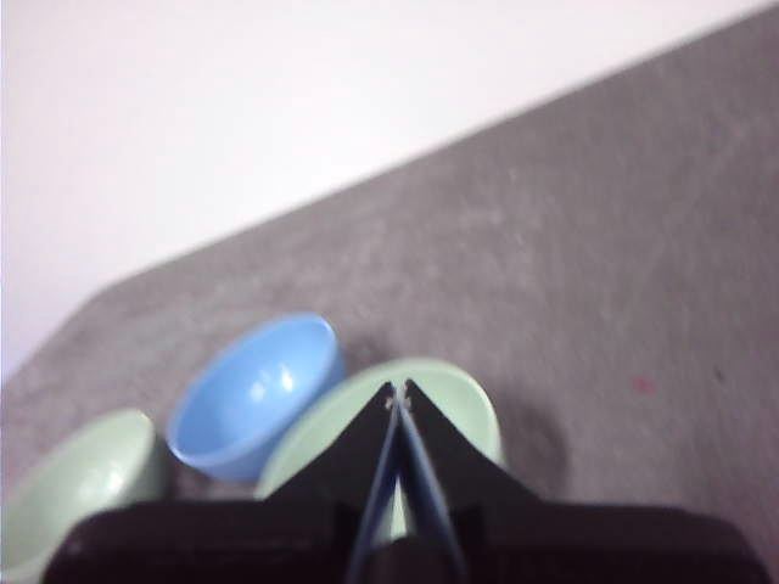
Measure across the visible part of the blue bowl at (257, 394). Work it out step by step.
Real size ≈ 13.4 cm
Opposite edges: (193, 466), (321, 318)
Size in the image = √((321 − 193)² + (466 − 318)²) = 196 px
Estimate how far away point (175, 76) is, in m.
0.79
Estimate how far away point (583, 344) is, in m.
0.35
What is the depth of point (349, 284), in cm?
57.7
